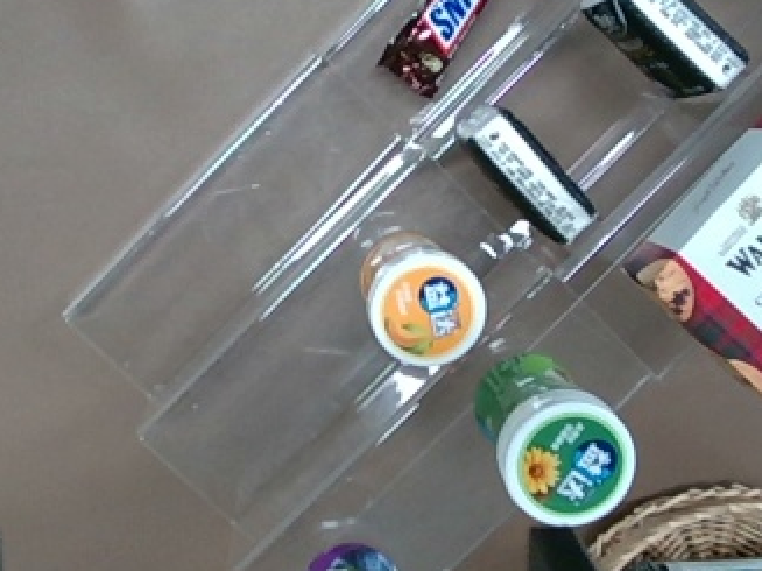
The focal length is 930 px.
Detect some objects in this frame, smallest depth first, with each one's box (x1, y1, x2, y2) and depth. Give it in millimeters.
- white jar green lid: [475, 354, 636, 527]; 375 mm
- chocolate candy bar: [459, 105, 597, 245]; 436 mm

